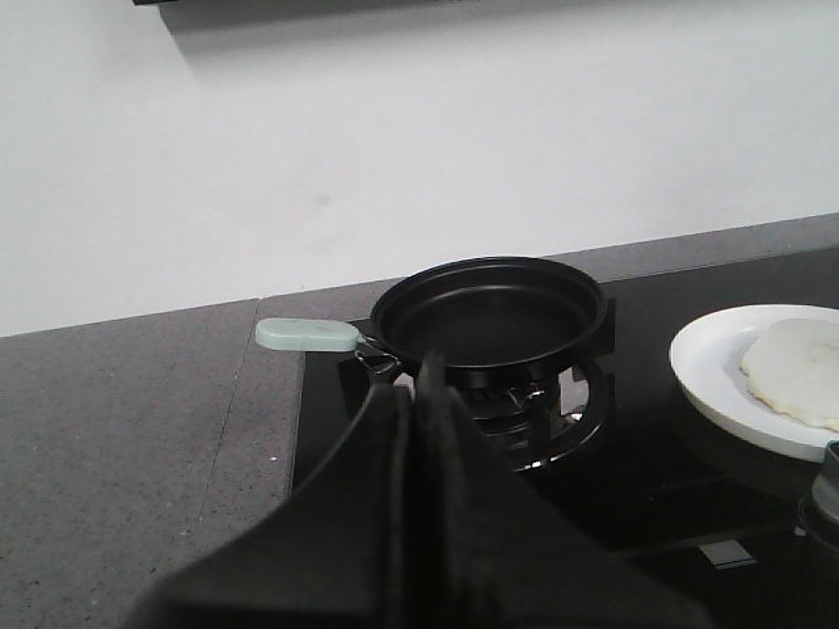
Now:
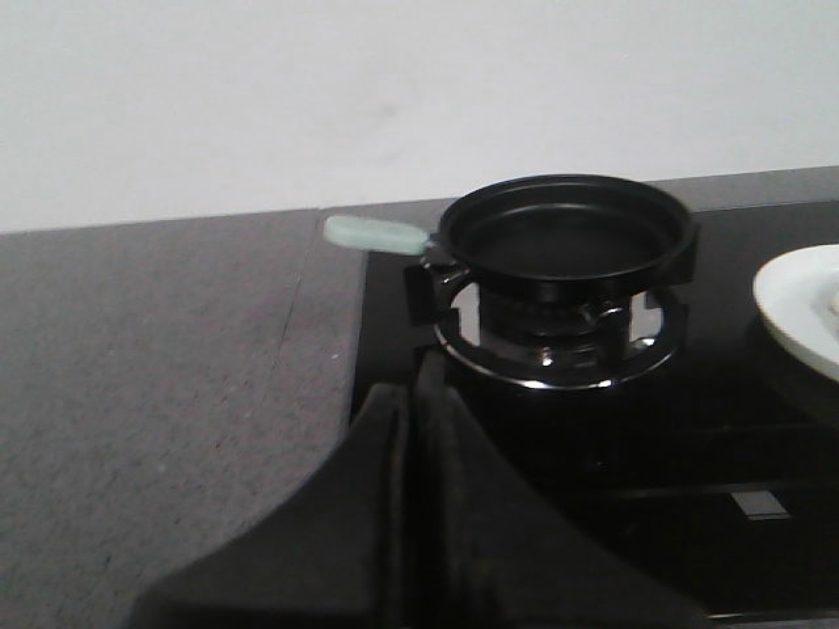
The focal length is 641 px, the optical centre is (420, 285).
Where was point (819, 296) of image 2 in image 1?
[731, 358]
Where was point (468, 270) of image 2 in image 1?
[400, 362]
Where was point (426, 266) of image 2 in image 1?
[360, 359]
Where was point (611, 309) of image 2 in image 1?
[536, 392]
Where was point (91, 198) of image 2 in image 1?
[20, 308]
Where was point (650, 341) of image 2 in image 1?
[578, 416]
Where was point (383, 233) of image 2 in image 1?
[309, 338]
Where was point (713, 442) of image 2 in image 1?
[643, 516]
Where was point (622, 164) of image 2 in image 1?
[546, 235]
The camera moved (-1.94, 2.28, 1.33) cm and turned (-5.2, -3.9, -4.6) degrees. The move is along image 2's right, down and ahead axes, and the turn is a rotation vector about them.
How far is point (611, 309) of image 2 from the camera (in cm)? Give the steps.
Same point in image 1: (536, 392)
Lens distortion: small
With the camera's turn undone = (536, 392) rotated by (5.2, 3.9, 4.6) degrees = (573, 345)
Shift in x = 573 - 611 = -38 px
Pixels from centre = 573 - 420 = 153 px
Depth = (focal length * move right - pixels from centre * move ahead) / shift = (641 * (-1.94) - 153 * 1.33) / (-38) = (-1243.54 - 203.49) / (-38) = -1447.03 / (-38) = 38.1 cm
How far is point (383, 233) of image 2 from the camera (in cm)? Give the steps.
Same point in image 1: (309, 338)
Lens distortion: small
With the camera's turn undone = (309, 338) rotated by (5.2, 3.9, 4.6) degrees = (352, 272)
Shift in y = 272 - 233 = 39 px
Pixels from centre = 272 - 285 = -13 px
Depth = (focal length * move down - pixels from centre * move ahead) / shift = (641 * 2.28 - (-13) * 1.33) / 39 = (1461.48 - (-17.29)) / 39 = 1478.77 / 39 = 37.9 cm
